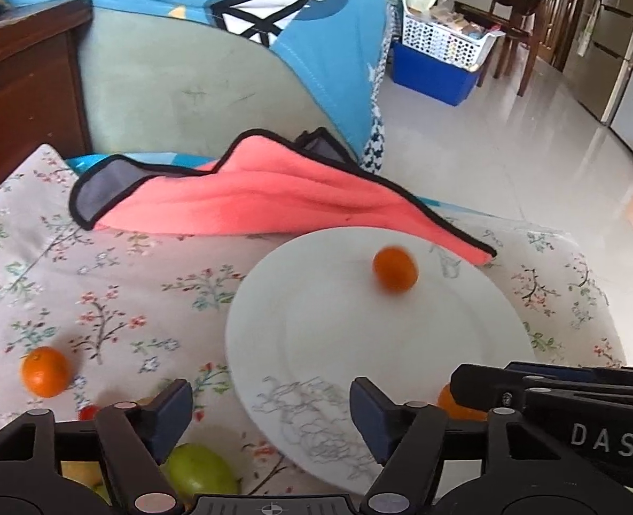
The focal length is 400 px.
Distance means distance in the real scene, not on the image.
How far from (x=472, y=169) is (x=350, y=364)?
3.672 feet

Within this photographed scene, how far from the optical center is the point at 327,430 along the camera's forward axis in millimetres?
191

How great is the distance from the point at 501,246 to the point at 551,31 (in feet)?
14.970

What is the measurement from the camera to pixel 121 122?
39.0 cm

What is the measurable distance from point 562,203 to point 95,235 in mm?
1344

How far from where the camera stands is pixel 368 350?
9.46 inches

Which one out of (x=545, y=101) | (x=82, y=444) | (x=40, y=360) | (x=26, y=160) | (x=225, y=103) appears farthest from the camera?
(x=545, y=101)

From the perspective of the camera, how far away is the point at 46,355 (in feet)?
0.585

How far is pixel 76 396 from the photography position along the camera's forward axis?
7.36 inches

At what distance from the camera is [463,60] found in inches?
56.26

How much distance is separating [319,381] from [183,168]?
0.231 meters

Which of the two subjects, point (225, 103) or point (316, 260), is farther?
point (225, 103)

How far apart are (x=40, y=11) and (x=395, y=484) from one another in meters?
0.399

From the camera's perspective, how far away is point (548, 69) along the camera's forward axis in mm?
3191

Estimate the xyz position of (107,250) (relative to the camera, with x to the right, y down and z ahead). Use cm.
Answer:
(-16.0, -0.8, 27.7)

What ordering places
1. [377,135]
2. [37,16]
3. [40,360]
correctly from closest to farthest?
[40,360]
[37,16]
[377,135]

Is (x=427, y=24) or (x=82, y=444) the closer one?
(x=82, y=444)

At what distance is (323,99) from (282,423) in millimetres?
279

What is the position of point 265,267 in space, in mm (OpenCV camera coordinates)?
(-34, 7, 266)

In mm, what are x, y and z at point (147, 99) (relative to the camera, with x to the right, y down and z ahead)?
(-172, -171, 370)

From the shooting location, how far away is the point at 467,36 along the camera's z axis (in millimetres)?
1349

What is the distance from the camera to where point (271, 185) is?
31.0 centimetres

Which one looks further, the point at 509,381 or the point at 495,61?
the point at 495,61
